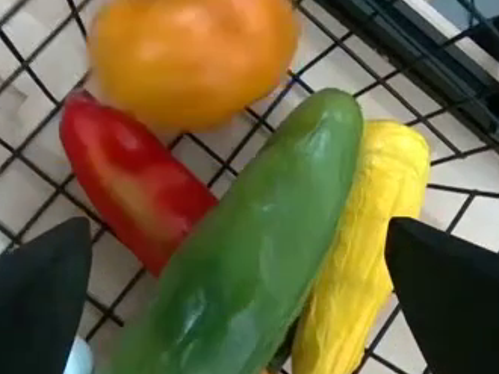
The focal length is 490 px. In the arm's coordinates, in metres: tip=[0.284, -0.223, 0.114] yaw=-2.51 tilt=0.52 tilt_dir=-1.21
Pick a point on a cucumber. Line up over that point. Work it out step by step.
Cucumber: pixel (244, 255)
Going straight down, the gripper lands at: (209, 238)
Gap right in the image ≈ 0.010 m
Gap up in the image ≈ -0.005 m
Image right, in the arm's axes = (cos(yaw), sin(yaw)) = (cos(-2.51), sin(-2.51)) = (-0.807, -0.590)
Image up, in the arm's axes = (-sin(yaw), cos(yaw)) = (0.590, -0.807)
Move = gap right · image right + gap up · image up = 0.010 · (-0.807, -0.590) + (-0.005) · (0.590, -0.807) = (-0.011, -0.002) m
Target = tip + move = (0.284, -0.223) + (-0.011, -0.002) = (0.273, -0.225) m
Length of the move = √((-0.011)² + (-0.002)²) = 0.011 m
Lined up already (within 0.02 m)? 0.011 < 0.02, so yes
